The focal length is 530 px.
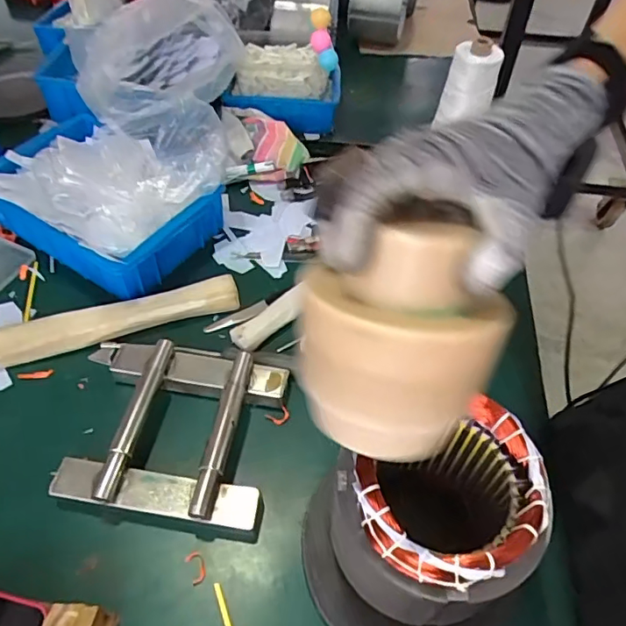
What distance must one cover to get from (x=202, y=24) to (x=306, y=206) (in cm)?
31.0

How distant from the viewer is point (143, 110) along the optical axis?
26.12 inches

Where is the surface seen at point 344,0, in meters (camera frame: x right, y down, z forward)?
(0.058, -0.580, 0.979)

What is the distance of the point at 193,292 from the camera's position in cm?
64.1

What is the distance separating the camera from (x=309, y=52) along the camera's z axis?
859 mm

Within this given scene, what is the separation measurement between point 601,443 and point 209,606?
0.366 meters

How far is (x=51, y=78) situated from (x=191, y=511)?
705 millimetres

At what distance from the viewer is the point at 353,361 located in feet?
0.842

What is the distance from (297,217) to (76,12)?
1.986 ft

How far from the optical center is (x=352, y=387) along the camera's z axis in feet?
0.863

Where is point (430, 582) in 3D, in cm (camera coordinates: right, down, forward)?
(7.6, 17.3, 33.9)

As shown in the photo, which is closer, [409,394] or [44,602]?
[409,394]

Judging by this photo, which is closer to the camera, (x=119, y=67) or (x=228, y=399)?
(x=228, y=399)

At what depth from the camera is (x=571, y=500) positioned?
0.437 meters

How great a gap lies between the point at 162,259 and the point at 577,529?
523mm

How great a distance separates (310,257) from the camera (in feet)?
2.385

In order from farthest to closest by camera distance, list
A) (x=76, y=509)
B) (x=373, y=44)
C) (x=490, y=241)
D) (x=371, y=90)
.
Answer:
1. (x=373, y=44)
2. (x=371, y=90)
3. (x=76, y=509)
4. (x=490, y=241)

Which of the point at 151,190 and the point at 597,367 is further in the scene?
the point at 597,367

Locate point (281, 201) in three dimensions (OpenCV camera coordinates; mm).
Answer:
(-46, -166, 785)

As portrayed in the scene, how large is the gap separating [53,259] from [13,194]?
0.301 ft

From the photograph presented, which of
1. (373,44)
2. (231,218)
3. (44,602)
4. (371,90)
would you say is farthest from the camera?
(373,44)

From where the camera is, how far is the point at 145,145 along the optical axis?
697 millimetres

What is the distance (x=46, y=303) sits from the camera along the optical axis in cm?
64.8
